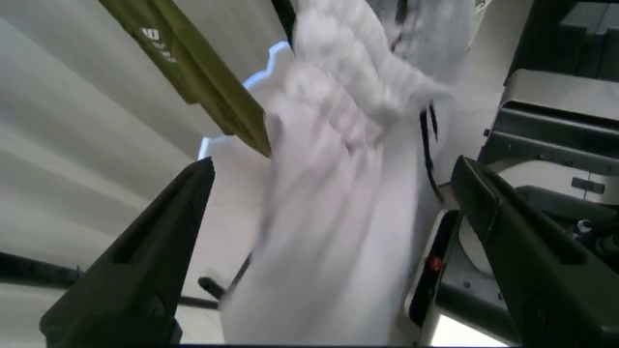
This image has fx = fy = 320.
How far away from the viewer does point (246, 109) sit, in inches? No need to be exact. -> ~28 inches.
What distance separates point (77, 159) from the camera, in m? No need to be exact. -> ~1.03 metres.
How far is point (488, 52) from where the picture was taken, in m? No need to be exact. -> ~1.22 metres.
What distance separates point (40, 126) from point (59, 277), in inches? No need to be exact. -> ~25 inches.
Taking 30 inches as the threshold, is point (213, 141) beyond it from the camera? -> Yes.
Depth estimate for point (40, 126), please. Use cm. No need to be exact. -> ~92 centimetres.
